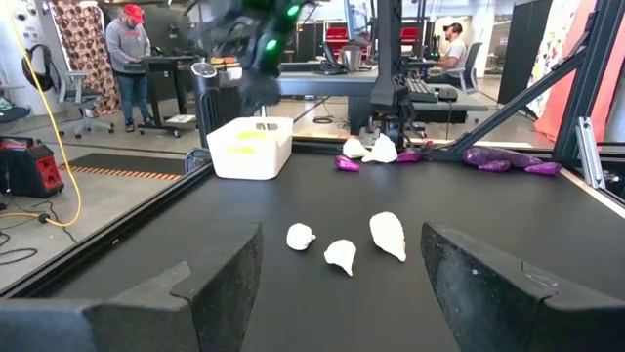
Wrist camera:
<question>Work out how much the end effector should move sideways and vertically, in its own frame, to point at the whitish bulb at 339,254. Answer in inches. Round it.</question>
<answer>It's 1 inch right and 6 inches down.</answer>
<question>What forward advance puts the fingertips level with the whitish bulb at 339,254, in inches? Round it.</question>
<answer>8 inches from the fingertips.</answer>
